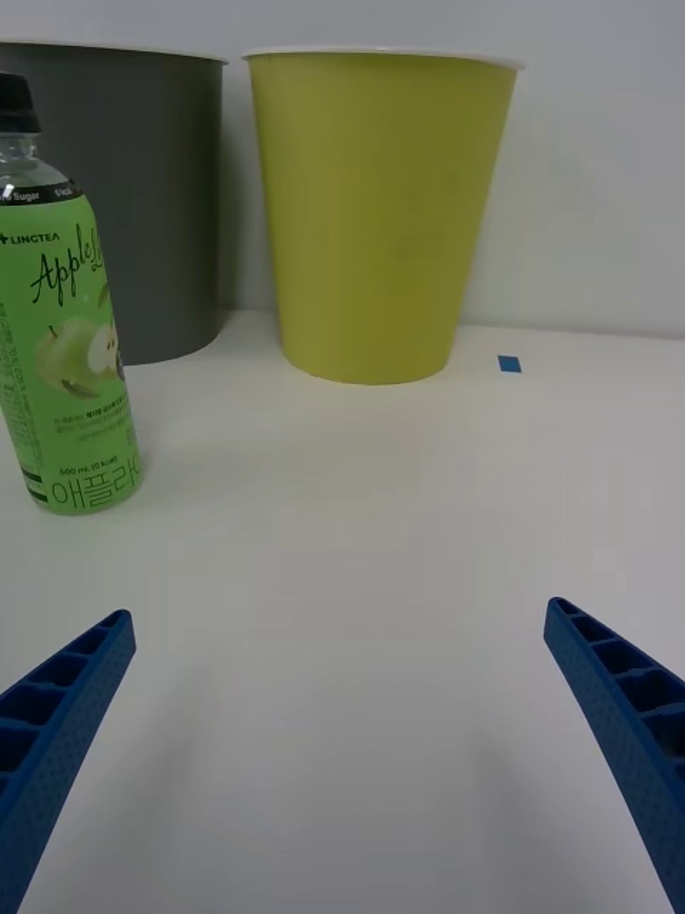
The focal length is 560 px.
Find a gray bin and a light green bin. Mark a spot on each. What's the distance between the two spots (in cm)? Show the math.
Gray bin: at (137, 194), depth ≈ 41.9 cm
Light green bin: at (377, 209), depth ≈ 38.9 cm
Gap across the image ≈ 18.0 cm
Depth gap = 41.9 - 38.9 = 3.0 cm
Total distance = √(gap across the image² + depth gap²) = √(18.0² + 3.0²) = 18.2 cm
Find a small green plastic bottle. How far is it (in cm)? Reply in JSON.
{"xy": [60, 329], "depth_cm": 26.1}
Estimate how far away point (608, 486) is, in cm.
35.8
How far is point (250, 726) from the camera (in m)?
0.213
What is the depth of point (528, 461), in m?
0.379
